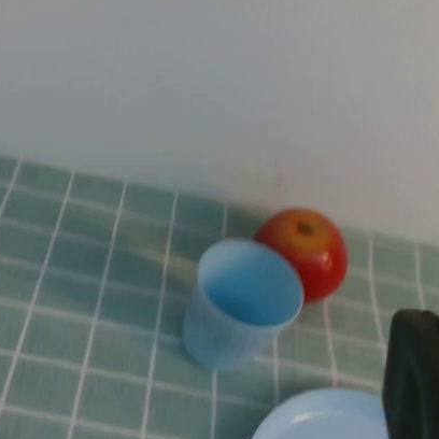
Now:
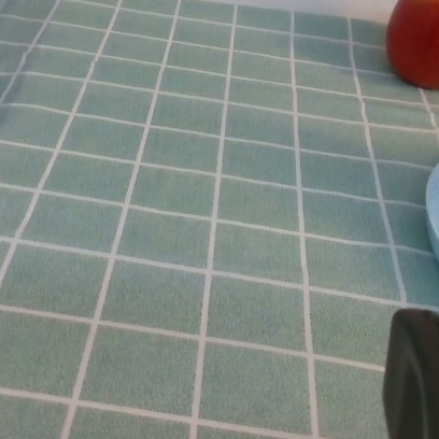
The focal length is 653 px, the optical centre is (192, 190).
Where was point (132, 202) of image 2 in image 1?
out of view
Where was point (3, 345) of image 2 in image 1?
out of view
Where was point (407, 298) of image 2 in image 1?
out of view
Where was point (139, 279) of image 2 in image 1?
out of view
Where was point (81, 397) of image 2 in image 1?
out of view
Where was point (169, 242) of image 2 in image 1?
out of view
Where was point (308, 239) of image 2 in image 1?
out of view
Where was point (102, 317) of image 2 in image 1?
out of view
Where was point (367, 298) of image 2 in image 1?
out of view
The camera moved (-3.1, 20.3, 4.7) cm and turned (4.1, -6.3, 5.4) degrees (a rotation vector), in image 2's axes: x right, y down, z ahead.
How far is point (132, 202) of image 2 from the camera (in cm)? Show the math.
Match in image 1: out of view, so can't triangulate
Estimated depth ≈ 36.5 cm
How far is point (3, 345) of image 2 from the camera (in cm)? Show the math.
Match in image 1: out of view, so can't triangulate
Estimated depth ≈ 28.3 cm
